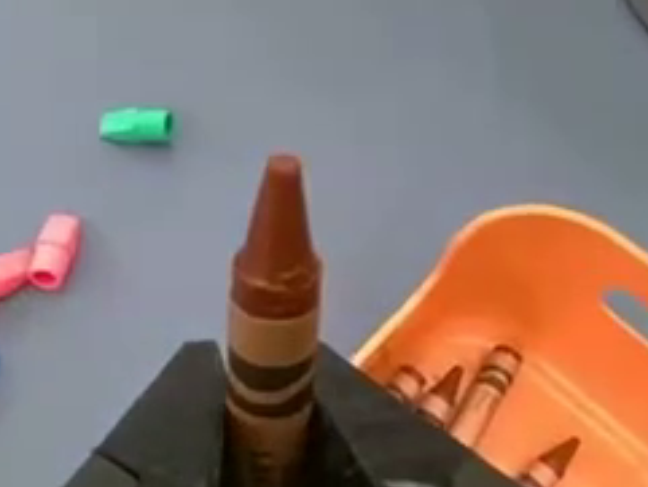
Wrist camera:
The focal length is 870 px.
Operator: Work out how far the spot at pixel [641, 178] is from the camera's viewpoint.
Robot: approximately 29.2 cm
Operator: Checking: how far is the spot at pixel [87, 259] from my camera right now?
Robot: approximately 25.9 cm
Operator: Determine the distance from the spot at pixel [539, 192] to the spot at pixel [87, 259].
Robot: approximately 14.2 cm
